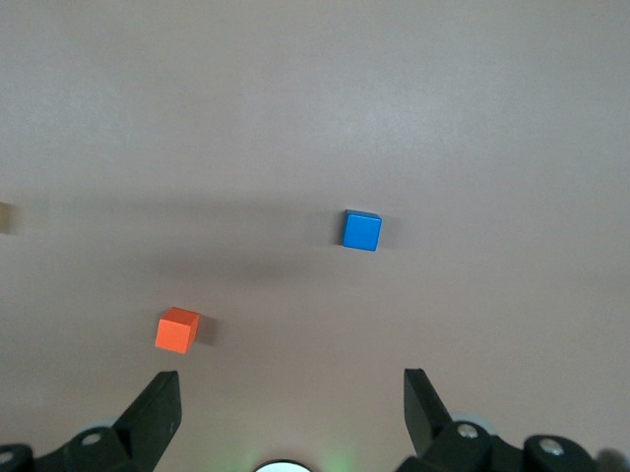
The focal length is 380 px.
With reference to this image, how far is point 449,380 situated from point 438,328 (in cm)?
10.0

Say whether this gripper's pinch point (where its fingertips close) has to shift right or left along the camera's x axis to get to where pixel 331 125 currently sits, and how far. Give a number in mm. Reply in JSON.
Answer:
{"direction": "right", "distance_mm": 32}

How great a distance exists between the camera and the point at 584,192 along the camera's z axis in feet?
1.920

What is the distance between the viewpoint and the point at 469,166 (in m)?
0.581

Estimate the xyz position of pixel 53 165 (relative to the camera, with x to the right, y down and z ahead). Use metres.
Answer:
(-0.412, -0.112, 0.589)

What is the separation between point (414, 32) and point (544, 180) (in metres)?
0.297

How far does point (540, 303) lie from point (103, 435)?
2.223ft

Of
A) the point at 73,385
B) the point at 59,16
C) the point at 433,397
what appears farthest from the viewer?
the point at 73,385

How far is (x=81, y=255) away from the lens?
620mm

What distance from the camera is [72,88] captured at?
22.20 inches

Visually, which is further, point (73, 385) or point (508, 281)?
point (73, 385)

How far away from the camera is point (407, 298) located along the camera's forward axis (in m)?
0.628

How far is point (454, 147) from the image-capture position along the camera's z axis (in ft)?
1.888

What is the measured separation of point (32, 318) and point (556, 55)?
0.929 metres

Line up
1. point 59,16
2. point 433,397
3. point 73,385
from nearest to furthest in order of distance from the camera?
point 433,397, point 59,16, point 73,385

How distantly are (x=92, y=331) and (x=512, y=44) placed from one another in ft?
2.648

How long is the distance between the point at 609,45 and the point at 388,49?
1.033ft

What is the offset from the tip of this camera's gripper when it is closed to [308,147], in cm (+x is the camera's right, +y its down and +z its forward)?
(-0.3, -19.8, 41.6)

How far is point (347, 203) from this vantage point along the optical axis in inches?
23.48

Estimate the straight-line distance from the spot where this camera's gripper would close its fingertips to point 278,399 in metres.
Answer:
0.561

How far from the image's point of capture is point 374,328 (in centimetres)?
64.0

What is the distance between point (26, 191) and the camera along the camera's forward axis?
59.8 centimetres

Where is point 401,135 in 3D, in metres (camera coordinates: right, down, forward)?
(0.126, -0.155, 0.573)

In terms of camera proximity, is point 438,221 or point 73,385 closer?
point 438,221

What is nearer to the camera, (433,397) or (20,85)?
(433,397)

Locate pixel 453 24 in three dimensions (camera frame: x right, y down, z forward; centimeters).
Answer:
(19.4, -30.5, 53.8)

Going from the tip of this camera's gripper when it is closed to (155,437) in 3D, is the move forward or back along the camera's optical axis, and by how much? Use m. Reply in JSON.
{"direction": "back", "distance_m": 0.037}
